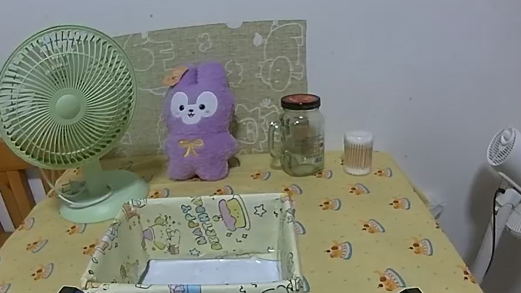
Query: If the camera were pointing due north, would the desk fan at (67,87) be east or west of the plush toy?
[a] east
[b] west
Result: [b] west
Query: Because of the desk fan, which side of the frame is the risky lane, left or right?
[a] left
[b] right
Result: [a] left
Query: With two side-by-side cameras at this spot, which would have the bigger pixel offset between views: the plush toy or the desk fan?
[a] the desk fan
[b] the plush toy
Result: [a] the desk fan
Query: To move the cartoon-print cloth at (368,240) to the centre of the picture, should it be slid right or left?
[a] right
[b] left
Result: [b] left
